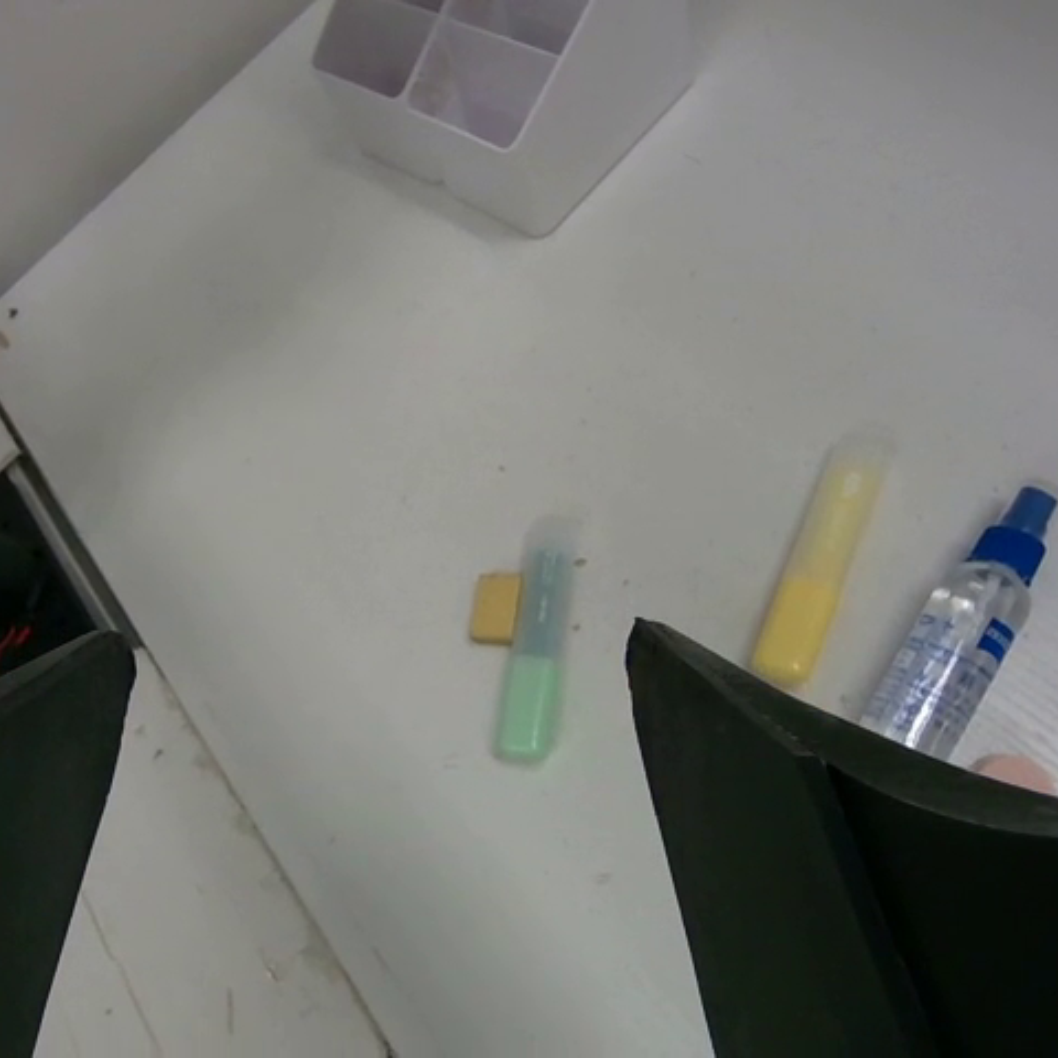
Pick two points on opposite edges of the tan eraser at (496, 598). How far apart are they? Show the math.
Real size ≈ 3.6 cm
Edges: (489, 644), (501, 573)
Size in the image = √((501 − 489)² + (644 − 573)²) = 72 px
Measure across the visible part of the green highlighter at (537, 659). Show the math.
Real size ≈ 12.2 cm
Edges: (522, 761), (559, 517)
Size in the image = √((559 − 522)² + (761 − 517)²) = 247 px
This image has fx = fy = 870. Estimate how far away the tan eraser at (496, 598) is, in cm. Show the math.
Depth = focal length × real size ÷ size in the image = 870 × 3.6 ÷ 72 = 43.5 cm
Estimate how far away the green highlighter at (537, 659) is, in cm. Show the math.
Depth = focal length × real size ÷ size in the image = 870 × 12.2 ÷ 247 = 43.0 cm
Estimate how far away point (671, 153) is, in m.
0.502
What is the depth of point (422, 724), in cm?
42.0
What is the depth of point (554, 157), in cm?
47.2
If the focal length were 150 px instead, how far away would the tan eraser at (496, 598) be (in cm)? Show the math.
Depth = focal length × real size ÷ size in the image = 150 × 3.6 ÷ 72 = 7.5 cm
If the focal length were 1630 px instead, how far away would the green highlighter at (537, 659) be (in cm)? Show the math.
Depth = focal length × real size ÷ size in the image = 1630 × 12.2 ÷ 247 = 80.5 cm
